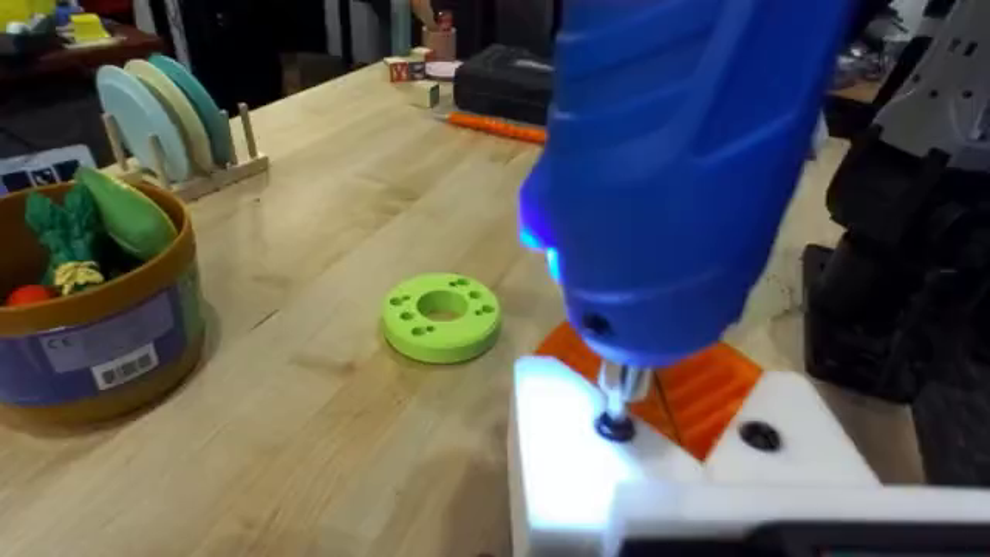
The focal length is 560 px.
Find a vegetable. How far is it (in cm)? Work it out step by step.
Location: (126, 209)
Opposite edges: (104, 227), (140, 191)
Apparent size = √((140 - 104)² + (227 - 191)²) = 51 px
Real size ≈ 3.0 cm
Depth = focal length · real size / apparent size = 560 · 3.0 / 51 = 32.9 cm
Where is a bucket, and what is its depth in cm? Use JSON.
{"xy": [101, 310], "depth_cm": 29.1}
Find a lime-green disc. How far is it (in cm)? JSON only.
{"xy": [441, 316], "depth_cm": 43.4}
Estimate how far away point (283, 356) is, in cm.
39.4
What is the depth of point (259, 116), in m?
0.74
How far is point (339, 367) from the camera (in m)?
0.39
